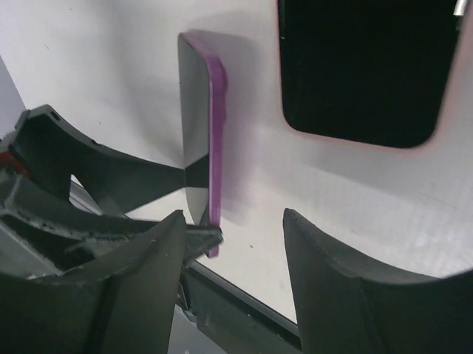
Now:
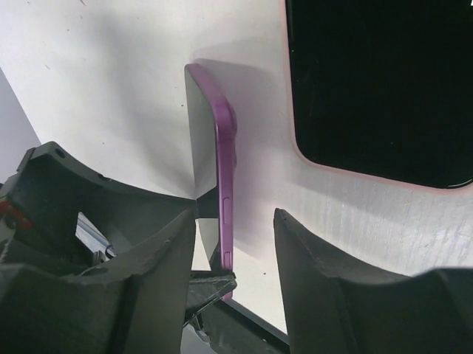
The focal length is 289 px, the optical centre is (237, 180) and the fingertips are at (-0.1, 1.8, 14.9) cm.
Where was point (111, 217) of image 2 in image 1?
[101, 183]
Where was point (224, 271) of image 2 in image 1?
[212, 225]
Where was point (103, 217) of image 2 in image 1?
[94, 183]
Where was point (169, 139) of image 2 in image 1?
[160, 109]
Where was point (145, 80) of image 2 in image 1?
[140, 52]
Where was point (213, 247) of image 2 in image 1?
[200, 212]
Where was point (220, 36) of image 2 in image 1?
[214, 9]
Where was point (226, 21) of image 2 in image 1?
out of view
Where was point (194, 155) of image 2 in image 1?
[183, 124]
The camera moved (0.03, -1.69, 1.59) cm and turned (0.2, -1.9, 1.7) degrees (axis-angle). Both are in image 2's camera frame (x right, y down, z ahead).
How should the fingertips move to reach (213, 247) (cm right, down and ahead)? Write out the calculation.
In image 1: (200, 212)
Lens distortion: small
Corrected for the turn = (200, 212) rotated by (-0.2, 1.9, -1.7) degrees = (211, 214)
Shift in y = 214 - 247 = -33 px
Pixels from centre = 214 - 180 = 34 px
Depth = (focal length * move down - pixels from centre * move ahead) / shift = (289 * (-1.69) - 34 * 1.59) / (-33) = (-488.41 - 54.06) / (-33) = -542.47 / (-33) = 16.4 cm
Right of the camera = (x - centre x) * depth / focal length = (213 - 237) * 16.4 / 289 = -1.4 cm
Down from the camera = (y - centre y) * depth / focal length = (247 - 180) * 16.4 / 289 = 3.8 cm
From the fingertips = (right, down, depth) - fingertips = (-1.4, 3.8, 16.4) - (-0.1, 1.8, 14.9) = (-1.3, 2.0, 1.5) cm
Between the fingers? no
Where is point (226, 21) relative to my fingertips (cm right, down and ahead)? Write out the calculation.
In image 1: out of view, so can't triangulate
Depth ≈ 13.8 cm
Right of the camera = (x - centre x) * depth / focal length = (226 - 237) * 13.8 / 289 = -0.5 cm
Down from the camera = (y - centre y) * depth / focal length = (21 - 180) * 13.8 / 289 = -7.6 cm
From the fingertips = (right, down, depth) - fingertips = (-0.5, -7.6, 13.8) - (-0.1, 1.8, 14.9) = (-0.4, -9.4, -1.1) cm
Between the fingers? no
